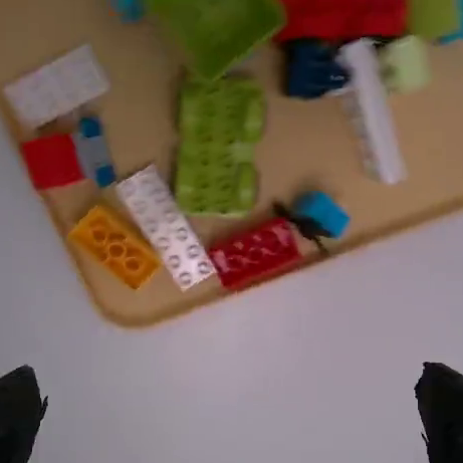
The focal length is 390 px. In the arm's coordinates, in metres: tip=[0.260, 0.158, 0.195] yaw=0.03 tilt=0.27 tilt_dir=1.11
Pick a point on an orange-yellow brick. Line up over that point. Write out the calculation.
Orange-yellow brick: pixel (98, 233)
Spot straight below the gripper: (194, 229)
Gap right in the picture ≈ -0.070 m
Gap up in the picture ≈ 0.002 m
Picture right, in the arm's axes = (cos(yaw), sin(yaw)) = (cos(0.03), sin(0.03)) = (1.000, 0.030)
Picture up, in the arm's axes = (-sin(yaw), cos(yaw)) = (-0.030, 1.000)
Move = gap right × picture right + gap up × picture up = -0.070 × (1.000, 0.030) + 0.002 × (-0.030, 1.000) = (-0.070, 0.000) m
Goal = tip + move = (0.260, 0.158) + (-0.070, 0.000) = (0.190, 0.158) m
Length of the move = √((-0.070)² + 0.000²) = 0.070 m
Already lined up (within 0.02 m)? 0.070 ≥ 0.02, so no
